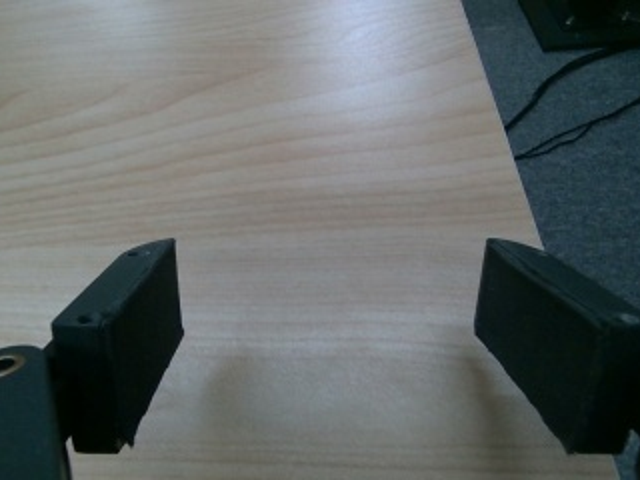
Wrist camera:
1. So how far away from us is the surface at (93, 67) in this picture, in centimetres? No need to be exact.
Approximately 19 cm
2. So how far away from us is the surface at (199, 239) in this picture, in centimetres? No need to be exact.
Approximately 14 cm
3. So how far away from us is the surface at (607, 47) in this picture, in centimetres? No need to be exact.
Approximately 127 cm
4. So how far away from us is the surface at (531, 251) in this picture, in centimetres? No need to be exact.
Approximately 9 cm
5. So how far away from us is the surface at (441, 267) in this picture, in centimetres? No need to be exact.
Approximately 13 cm
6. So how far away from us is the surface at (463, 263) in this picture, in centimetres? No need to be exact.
Approximately 13 cm
